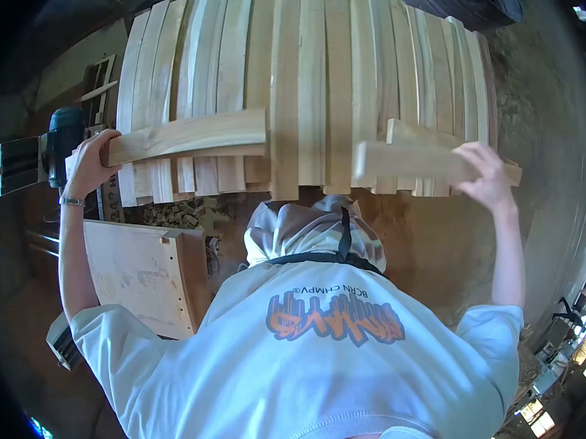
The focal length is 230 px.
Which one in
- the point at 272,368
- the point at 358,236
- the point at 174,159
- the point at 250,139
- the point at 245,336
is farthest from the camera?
the point at 358,236

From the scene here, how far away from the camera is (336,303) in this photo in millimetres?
281

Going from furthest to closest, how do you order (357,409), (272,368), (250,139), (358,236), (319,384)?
(358,236) → (250,139) → (272,368) → (319,384) → (357,409)

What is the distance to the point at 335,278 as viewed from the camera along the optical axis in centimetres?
35.2

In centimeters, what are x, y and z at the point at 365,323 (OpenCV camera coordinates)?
(9.0, 13.3, 25.2)

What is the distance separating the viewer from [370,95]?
343 mm

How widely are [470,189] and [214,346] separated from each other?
18.12 inches

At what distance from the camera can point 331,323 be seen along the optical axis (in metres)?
0.243

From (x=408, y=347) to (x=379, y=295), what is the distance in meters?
0.113

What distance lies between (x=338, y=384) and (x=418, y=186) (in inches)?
15.07

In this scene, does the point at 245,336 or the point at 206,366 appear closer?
the point at 206,366

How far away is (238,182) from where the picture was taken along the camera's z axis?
381 millimetres

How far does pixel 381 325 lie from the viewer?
252 millimetres

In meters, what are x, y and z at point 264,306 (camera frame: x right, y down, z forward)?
(-0.040, 0.118, 0.288)

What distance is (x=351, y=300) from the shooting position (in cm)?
29.6

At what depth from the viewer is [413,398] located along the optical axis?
0.135 m

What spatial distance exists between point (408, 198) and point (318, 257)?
4.000 feet

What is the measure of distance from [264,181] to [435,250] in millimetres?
1658

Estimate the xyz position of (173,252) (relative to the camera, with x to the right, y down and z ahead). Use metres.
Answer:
(-0.323, 0.088, 0.542)

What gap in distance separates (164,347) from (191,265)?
0.395m

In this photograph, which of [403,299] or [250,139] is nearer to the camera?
[250,139]

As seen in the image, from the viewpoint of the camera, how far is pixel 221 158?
1.207ft

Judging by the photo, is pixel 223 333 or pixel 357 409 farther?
pixel 223 333
